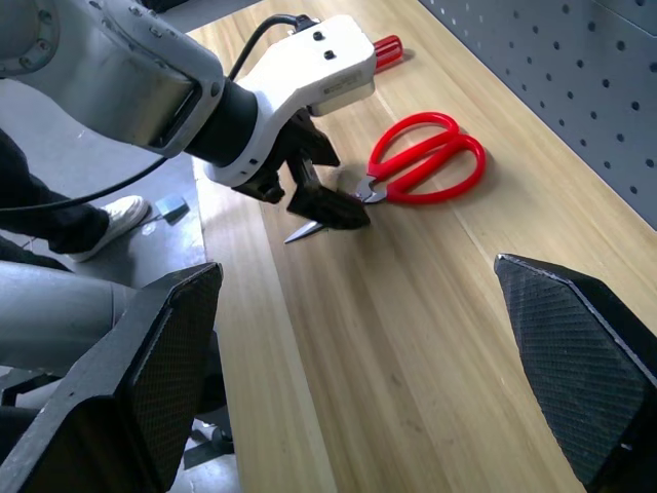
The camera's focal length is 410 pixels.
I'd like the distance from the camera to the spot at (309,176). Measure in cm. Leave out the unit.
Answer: 27.4
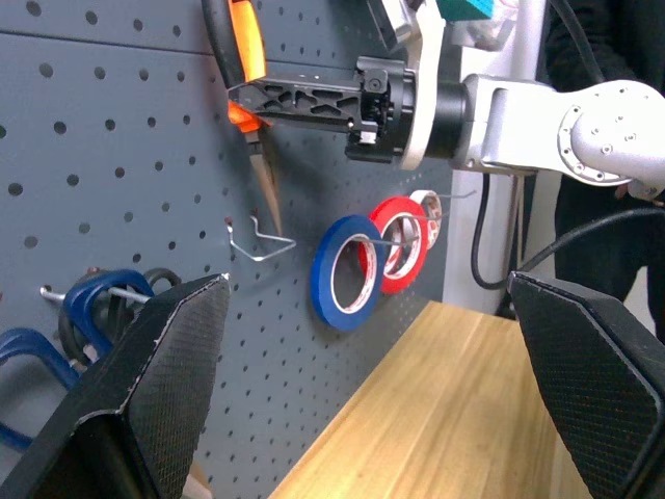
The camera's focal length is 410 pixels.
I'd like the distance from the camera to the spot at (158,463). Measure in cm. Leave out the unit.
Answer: 6.5
